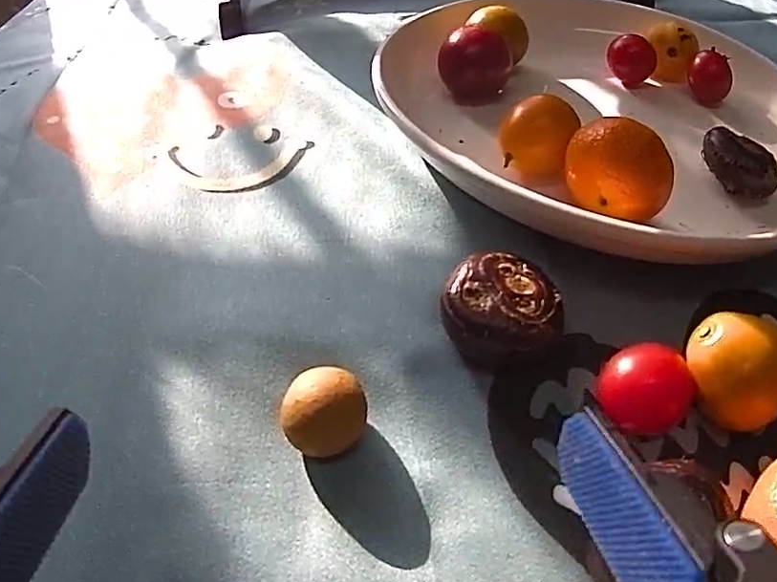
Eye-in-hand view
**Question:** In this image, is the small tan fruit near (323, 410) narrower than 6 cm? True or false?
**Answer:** true

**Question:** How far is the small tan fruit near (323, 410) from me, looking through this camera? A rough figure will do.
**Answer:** 16 cm

